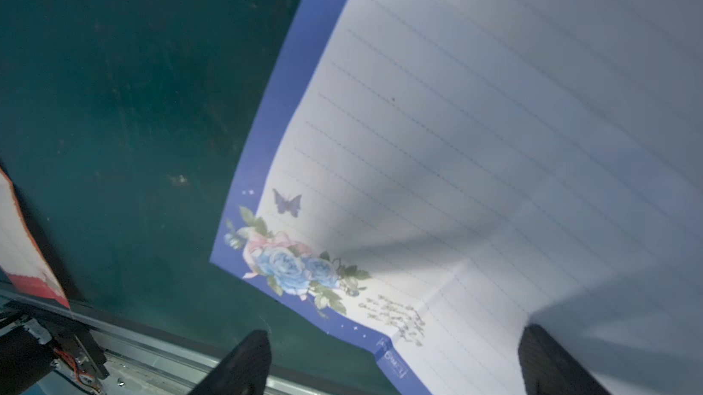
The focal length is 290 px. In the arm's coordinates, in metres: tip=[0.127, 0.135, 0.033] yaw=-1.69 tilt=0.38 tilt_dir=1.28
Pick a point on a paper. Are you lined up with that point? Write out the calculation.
Paper: at (523, 127)
Spot straight below the gripper: (411, 290)
Error right in the image ≈ 0.030 m
Error up in the image ≈ 0.067 m
Image right, in the arm's axes = (cos(yaw), sin(yaw)) = (cos(-1.69), sin(-1.69)) = (-0.119, -0.993)
Image up, in the arm's axes = (-sin(yaw), cos(yaw)) = (0.993, -0.119)
Move = error right · image right + error up · image up = 0.030 · (-0.119, -0.993) + 0.067 · (0.993, -0.119) = (0.063, -0.038) m
Target = tip + move = (0.127, 0.135) + (0.063, -0.038) = (0.190, 0.097) m
Length of the move = √(0.063² + (-0.038)²) = 0.074 m
Lined up (within 0.02 m)? 0.074 ≥ 0.02, so no
